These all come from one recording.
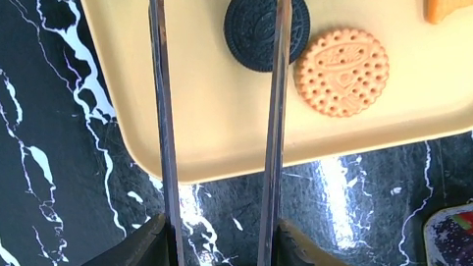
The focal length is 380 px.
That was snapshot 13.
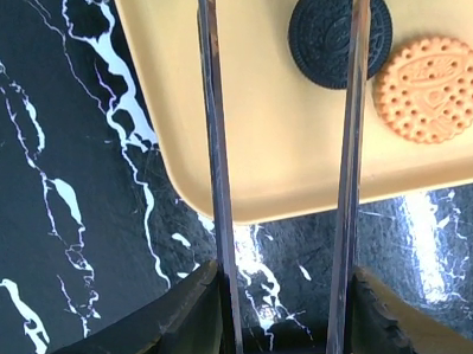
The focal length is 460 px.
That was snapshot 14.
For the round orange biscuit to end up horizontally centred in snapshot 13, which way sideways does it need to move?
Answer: left
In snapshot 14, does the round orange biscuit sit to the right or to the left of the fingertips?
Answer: right
